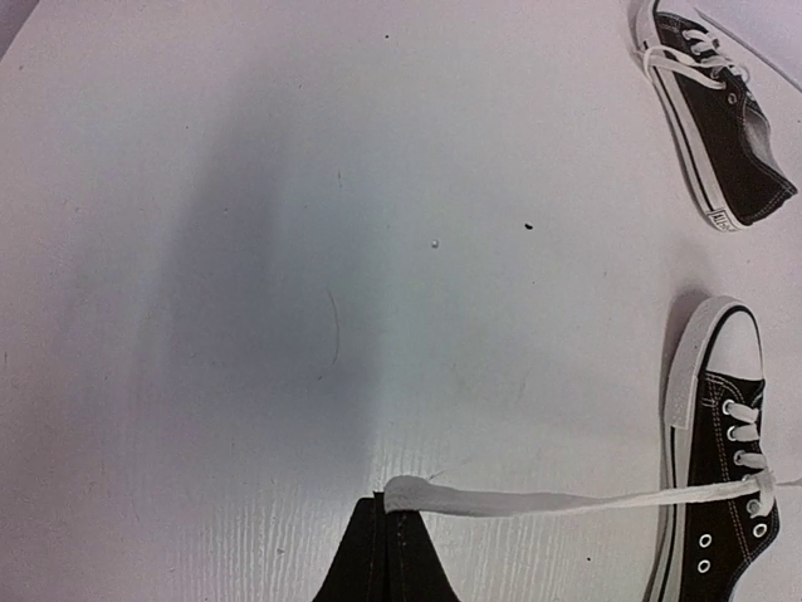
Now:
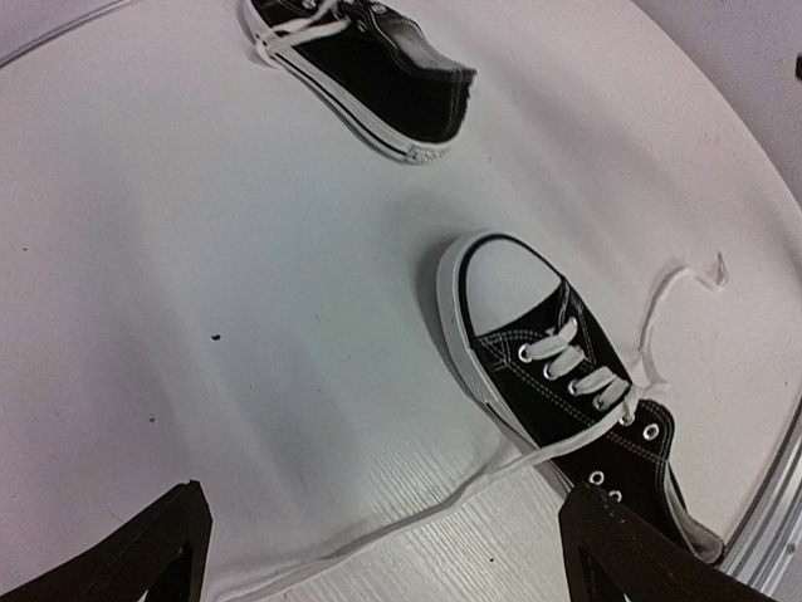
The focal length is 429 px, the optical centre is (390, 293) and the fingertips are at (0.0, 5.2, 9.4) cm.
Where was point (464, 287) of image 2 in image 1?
[719, 329]
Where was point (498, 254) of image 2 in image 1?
[746, 326]
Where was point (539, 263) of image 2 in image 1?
[758, 355]
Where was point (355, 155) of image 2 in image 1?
[676, 184]
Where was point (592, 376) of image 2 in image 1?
[755, 455]
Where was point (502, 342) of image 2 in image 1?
[721, 386]
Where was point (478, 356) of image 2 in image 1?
[698, 385]
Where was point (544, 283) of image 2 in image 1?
[755, 370]
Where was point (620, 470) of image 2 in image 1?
[721, 546]
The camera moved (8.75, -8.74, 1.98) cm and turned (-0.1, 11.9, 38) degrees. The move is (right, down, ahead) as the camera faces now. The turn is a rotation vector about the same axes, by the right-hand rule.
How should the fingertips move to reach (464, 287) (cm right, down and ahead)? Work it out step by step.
Match in image 1: (719, 329)
Lens distortion: too large to triangulate
Depth by eye: about 22.0 cm
Right of the camera = (x - centre x) * depth / focal length = (464 - 390) * 22.0 / 429 = 3.8 cm
Down from the camera = (y - centre y) * depth / focal length = (287 - 293) * 22.0 / 429 = -0.3 cm
Offset = (right, down, depth) - fingertips = (3.8, -0.3, 22.0) - (0.0, 5.2, 9.4) = (3.8, -5.5, 12.6) cm
Is that point where the fingertips would close? no
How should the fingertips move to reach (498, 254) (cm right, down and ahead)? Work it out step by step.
Match in image 1: (746, 326)
Lens distortion: too large to triangulate
Depth by eye: about 22.8 cm
Right of the camera: about 5.9 cm
Down from the camera: about -2.1 cm
Offset = (right, down, depth) - fingertips = (5.9, -2.1, 22.8) - (0.0, 5.2, 9.4) = (5.9, -7.3, 13.4) cm
Is that point where the fingertips would close? no
